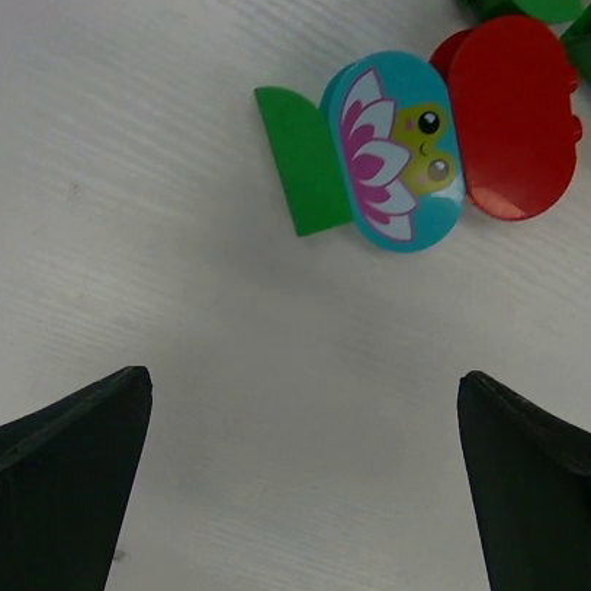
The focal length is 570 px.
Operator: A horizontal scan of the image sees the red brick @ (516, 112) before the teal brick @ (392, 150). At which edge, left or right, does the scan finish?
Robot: Left.
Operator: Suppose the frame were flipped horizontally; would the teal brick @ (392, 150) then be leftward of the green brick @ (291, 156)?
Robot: Yes.
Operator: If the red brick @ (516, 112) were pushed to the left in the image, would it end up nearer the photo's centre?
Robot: Yes.
